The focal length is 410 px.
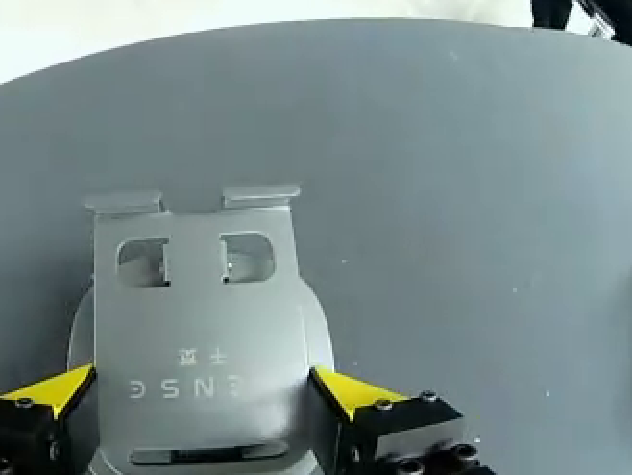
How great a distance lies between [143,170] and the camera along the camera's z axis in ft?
0.63

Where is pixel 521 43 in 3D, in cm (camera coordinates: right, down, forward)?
(21.9, -18.3, 33.7)

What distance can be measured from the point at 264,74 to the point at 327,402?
0.20 metres

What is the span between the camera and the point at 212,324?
0.325ft

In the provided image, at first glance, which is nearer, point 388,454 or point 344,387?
point 388,454

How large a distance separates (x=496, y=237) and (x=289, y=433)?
0.621 feet

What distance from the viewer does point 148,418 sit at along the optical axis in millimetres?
89

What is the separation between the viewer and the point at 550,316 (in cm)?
23.1

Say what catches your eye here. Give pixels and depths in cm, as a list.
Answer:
- grey metal phone stand (198, 352): 9.6 cm

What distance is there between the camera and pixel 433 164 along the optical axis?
0.24m

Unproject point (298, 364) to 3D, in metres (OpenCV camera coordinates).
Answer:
(-0.004, 0.034, 0.105)

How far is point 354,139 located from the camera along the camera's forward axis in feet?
0.76

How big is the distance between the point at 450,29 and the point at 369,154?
17.3 centimetres

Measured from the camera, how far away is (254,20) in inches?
51.04

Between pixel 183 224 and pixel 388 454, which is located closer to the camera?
pixel 388 454

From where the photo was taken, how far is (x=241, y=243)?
0.11 m

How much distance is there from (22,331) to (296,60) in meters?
0.22

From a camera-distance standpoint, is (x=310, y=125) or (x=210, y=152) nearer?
(x=210, y=152)
